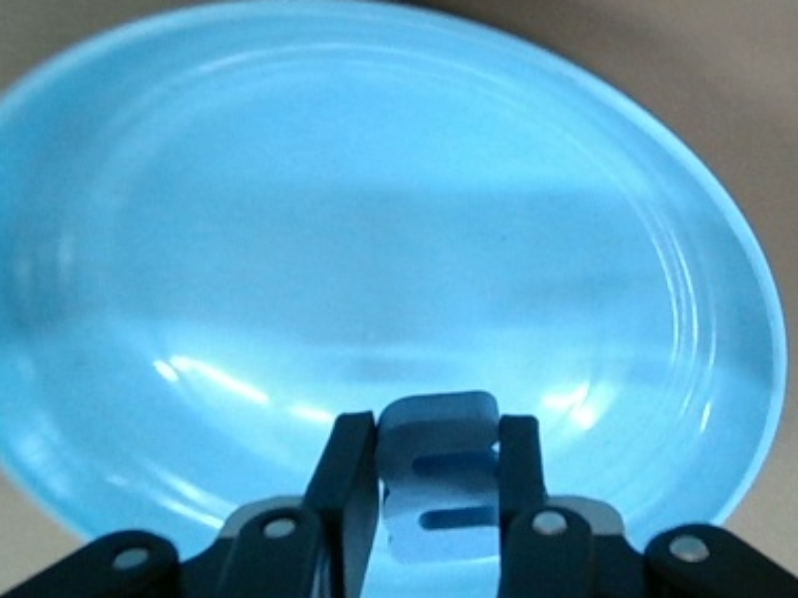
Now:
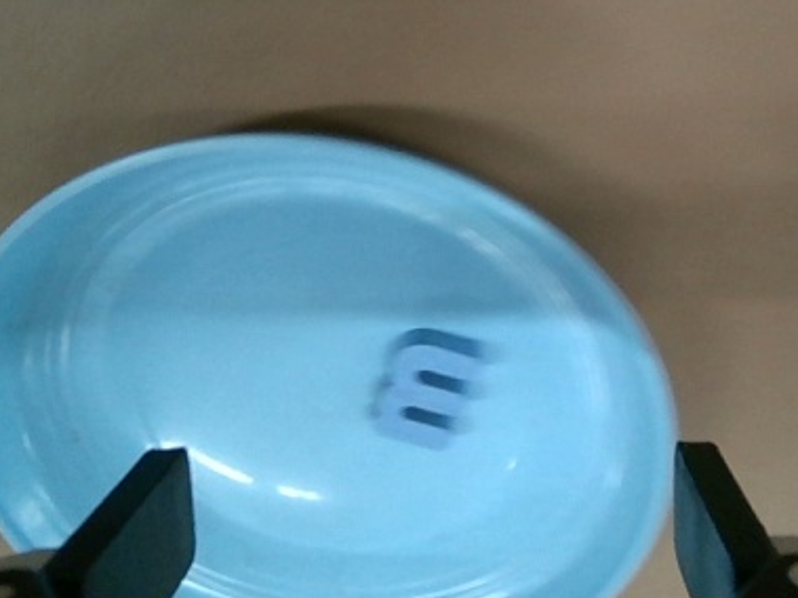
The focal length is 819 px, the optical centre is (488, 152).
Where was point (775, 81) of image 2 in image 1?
out of view
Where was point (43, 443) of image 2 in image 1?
[43, 367]
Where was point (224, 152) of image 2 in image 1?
[260, 21]
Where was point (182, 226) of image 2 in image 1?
[203, 116]
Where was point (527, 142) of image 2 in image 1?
[634, 18]
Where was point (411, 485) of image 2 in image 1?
hidden
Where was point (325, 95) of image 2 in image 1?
out of view
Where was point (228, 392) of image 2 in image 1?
[258, 313]
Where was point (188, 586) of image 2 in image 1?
[212, 520]
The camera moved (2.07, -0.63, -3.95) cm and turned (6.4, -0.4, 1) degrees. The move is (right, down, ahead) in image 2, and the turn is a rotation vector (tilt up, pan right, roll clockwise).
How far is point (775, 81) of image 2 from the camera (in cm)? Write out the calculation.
Match in image 1: out of view, so can't triangulate
Estimated depth ~ 20.0 cm
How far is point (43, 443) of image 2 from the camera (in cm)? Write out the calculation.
Match in image 1: (43, 367)
Lens distortion: small
With the camera's turn undone = (43, 367) rotated by (-6.4, 0.4, -1) degrees = (39, 475)
Shift in y = 475 - 443 = 32 px
Pixels from centre = 475 - 152 = 323 px
Depth = (focal length * move down - pixels from centre * move ahead) / shift = (819 * (-0.63) - 323 * (-3.95)) / 32 = (-515.97 - (-1275.85)) / 32 = 759.88 / 32 = 23.7 cm
